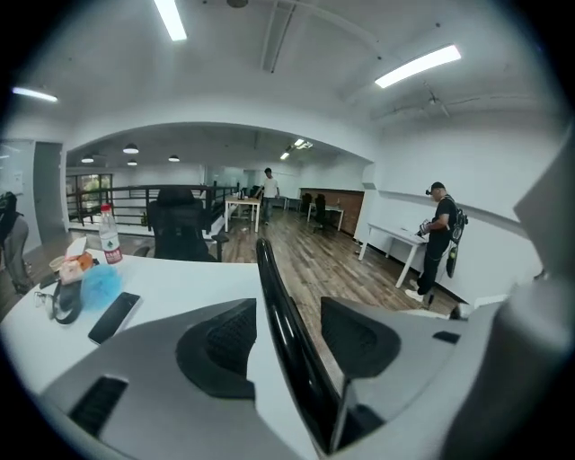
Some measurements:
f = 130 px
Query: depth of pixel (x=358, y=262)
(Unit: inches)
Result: around 95.1in
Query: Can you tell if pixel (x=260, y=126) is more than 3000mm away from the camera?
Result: no
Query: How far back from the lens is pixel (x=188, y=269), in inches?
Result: around 17.0in
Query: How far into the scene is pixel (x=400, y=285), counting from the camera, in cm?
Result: around 166.5cm
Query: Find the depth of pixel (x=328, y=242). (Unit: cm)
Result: around 332.3cm
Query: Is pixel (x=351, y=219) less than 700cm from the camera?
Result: yes
